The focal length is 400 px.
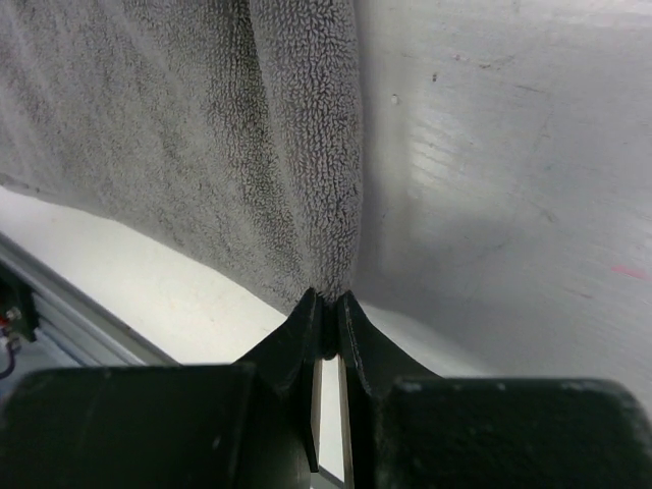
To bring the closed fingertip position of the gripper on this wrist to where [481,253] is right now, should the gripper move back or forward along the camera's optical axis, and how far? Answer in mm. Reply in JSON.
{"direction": "back", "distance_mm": 18}

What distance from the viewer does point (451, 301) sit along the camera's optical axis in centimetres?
14.4

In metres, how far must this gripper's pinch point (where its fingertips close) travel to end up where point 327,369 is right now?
0.06

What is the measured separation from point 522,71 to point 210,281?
17.5 cm

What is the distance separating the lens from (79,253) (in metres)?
0.29

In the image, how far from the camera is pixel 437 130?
0.12 meters

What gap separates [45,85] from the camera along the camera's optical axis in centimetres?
22.1

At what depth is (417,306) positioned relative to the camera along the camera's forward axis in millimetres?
152

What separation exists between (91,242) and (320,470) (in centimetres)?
21.5

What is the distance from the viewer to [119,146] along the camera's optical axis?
20.3 cm

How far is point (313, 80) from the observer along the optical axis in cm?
12.4

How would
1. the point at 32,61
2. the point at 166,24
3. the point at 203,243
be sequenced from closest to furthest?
1. the point at 166,24
2. the point at 203,243
3. the point at 32,61

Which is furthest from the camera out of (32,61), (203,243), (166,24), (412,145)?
(32,61)

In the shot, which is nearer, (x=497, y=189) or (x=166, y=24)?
(x=497, y=189)

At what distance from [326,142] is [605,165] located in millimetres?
79

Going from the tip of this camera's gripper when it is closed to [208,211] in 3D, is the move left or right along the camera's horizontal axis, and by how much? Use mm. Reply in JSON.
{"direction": "left", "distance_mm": 56}

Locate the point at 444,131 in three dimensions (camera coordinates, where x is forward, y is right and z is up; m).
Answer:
(0.123, 0.034, 0.037)

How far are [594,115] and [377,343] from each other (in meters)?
0.08

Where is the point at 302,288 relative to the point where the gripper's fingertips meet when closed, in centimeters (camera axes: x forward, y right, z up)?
(1.7, -1.2, 0.2)

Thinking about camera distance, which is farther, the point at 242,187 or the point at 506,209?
the point at 242,187

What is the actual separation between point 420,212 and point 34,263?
367 mm

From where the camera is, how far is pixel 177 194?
19.2 cm

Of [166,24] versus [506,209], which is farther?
[166,24]

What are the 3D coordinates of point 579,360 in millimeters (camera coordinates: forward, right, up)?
(127, 78, -35)

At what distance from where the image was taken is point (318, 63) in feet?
0.40

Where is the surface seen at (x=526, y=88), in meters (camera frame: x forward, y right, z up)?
(0.108, 0.052, 0.044)

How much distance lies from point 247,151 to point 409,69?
6.9 centimetres
